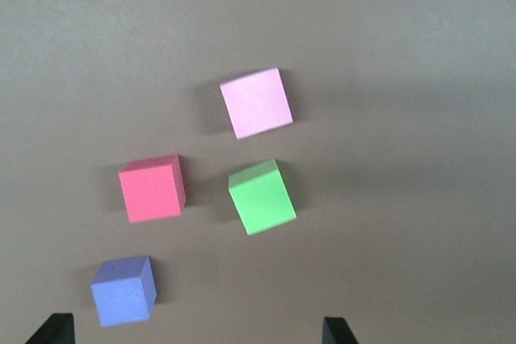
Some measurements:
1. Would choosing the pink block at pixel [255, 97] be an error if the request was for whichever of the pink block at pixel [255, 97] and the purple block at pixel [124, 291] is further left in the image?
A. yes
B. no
A
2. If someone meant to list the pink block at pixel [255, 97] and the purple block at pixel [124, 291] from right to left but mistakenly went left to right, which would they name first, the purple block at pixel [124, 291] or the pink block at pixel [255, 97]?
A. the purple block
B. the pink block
A
